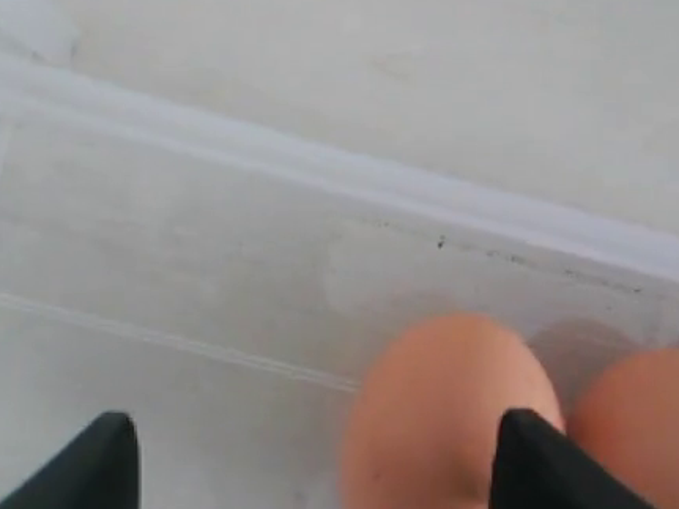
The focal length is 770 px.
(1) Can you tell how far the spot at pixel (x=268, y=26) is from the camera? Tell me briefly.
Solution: Estimated at 0.181 m.
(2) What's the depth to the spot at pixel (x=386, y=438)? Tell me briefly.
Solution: 0.139 m.
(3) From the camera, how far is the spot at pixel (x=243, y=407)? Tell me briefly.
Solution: 0.180 m.
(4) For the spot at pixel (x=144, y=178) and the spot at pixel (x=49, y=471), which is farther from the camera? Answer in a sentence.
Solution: The spot at pixel (x=144, y=178) lies farther out.
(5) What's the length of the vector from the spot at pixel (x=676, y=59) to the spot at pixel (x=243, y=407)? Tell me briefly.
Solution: ~0.129 m
